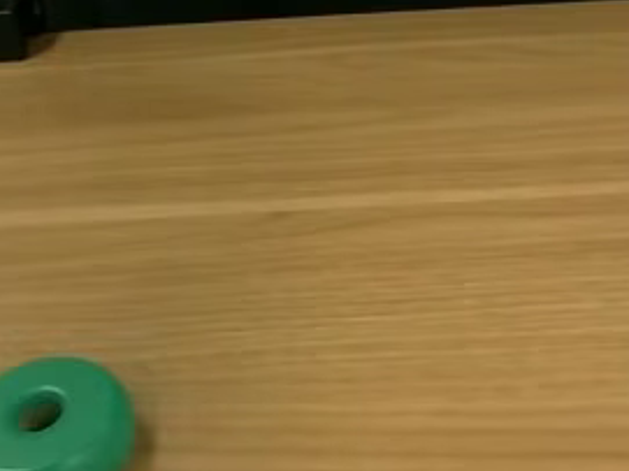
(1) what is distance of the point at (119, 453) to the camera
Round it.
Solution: It's roughly 29 centimeters from the lens.
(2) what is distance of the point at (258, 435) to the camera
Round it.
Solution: It's roughly 31 centimeters from the lens.
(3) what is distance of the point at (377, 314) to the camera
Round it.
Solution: It's roughly 36 centimeters from the lens.
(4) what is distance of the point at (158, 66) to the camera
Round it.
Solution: It's roughly 56 centimeters from the lens.
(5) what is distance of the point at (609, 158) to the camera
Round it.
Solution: It's roughly 44 centimeters from the lens.
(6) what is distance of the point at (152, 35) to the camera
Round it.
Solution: It's roughly 60 centimeters from the lens.
